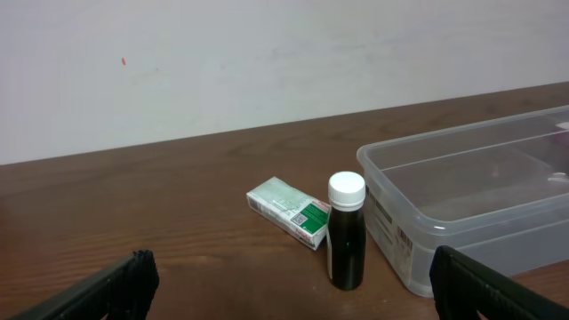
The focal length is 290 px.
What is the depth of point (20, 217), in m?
0.426
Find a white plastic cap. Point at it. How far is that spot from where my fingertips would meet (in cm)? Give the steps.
Where the fingertips would meet: pixel (284, 262), depth ≈ 9.5 cm
White plastic cap: pixel (347, 185), depth ≈ 22.8 cm
Ahead = object depth - fingertip depth = 22.8 - 9.5 = 13.3 cm
Right of the fingertips ≈ 4.8 cm
Down from the fingertips ≈ -1.4 cm
Straight-line distance = sqrt(ahead^2 + right^2 + down^2) = sqrt(13.3^2 + 4.8^2 + (-1.4)^2) = 14.2 cm
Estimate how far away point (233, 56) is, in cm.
54.6
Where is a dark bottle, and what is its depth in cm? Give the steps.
Pixel: (347, 234)
Edge pixels: (327, 231), (365, 231)
Apparent size = 365 - 327 = 38 px
Real size ≈ 3.2 cm
Distance from the camera = focal length * real size / apparent size = 290 * 3.2 / 38 = 24.4 cm
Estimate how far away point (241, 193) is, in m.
0.424
